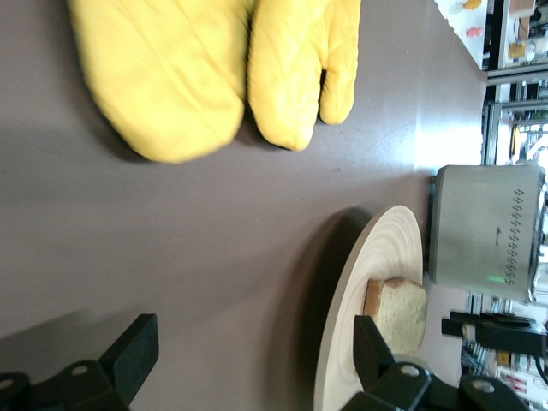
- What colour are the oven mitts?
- Yellow
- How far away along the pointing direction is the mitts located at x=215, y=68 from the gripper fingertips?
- That'd be 0.023 m.
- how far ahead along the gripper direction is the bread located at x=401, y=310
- Close to 0.220 m.
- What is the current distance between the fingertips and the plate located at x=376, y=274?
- I estimate 0.240 m.
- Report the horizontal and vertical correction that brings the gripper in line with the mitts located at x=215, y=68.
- 0.022 m left and 0.135 m up to line up with the mitts located at x=215, y=68.
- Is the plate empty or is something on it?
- The plate has a piece of bread on it.
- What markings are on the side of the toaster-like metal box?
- It has a row of small dark repeated marks and a small dark logo.
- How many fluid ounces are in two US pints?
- 32 fluid ounces
